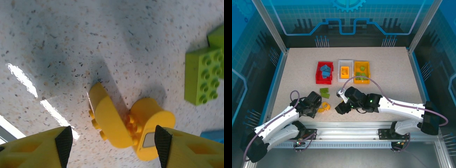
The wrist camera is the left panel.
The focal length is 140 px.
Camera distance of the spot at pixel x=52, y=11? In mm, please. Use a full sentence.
The distance between the lens and the spot at pixel x=52, y=11 is 101 mm.
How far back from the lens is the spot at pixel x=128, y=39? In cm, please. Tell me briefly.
The depth of the spot at pixel x=128, y=39 is 12.7 cm.
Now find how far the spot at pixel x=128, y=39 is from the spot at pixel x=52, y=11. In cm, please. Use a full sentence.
The spot at pixel x=128, y=39 lies at a distance from the spot at pixel x=52, y=11 of about 6.7 cm.
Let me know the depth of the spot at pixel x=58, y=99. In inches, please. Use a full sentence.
The camera is separated from the spot at pixel x=58, y=99 by 4.9 in.
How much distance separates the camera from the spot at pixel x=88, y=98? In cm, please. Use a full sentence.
In camera coordinates, the spot at pixel x=88, y=98 has a depth of 13.5 cm.
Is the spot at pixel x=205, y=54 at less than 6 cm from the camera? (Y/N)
N
